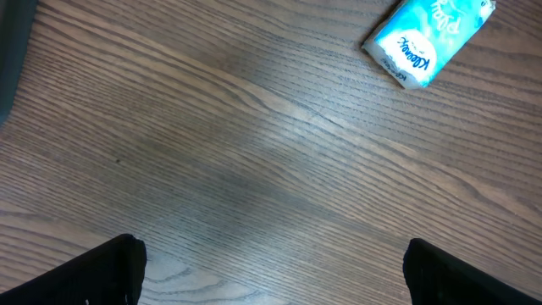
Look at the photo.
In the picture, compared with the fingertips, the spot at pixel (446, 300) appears lower.
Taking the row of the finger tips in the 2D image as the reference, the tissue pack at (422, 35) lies above it.
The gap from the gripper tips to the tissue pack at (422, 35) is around 7 in.
